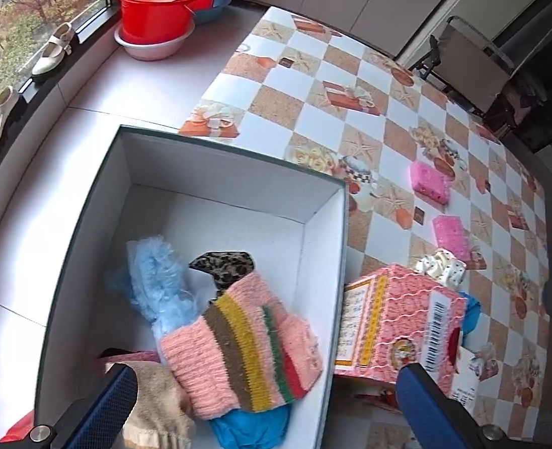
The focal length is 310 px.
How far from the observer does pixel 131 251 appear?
24.4 centimetres

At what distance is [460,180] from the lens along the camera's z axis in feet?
1.586

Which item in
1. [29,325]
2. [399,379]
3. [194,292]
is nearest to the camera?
[399,379]

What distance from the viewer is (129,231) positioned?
29.0cm

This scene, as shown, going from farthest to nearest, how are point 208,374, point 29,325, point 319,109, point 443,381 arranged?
point 29,325, point 319,109, point 208,374, point 443,381

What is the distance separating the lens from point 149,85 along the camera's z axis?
1.049 meters

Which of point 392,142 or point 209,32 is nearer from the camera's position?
point 392,142

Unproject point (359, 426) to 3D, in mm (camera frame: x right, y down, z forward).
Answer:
(96, 219, 281)

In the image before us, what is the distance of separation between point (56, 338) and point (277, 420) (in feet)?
0.612

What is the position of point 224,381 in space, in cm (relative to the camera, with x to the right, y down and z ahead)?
(-3.8, 11.5, 20.4)

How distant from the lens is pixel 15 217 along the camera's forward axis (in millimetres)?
733

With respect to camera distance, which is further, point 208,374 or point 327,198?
point 327,198

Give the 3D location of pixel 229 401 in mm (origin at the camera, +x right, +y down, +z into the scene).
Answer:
(-35, 131, 202)

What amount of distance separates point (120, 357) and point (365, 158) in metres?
0.385

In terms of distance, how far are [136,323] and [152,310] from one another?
0.106 ft

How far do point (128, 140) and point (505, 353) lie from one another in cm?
61.2

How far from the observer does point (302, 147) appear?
39.6cm

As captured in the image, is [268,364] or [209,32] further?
[209,32]

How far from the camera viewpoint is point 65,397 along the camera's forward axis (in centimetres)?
17.9

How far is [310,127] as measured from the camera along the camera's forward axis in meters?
0.412

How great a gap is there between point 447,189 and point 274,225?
0.954 ft

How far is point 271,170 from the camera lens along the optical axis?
0.267 m

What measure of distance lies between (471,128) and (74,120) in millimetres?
1207
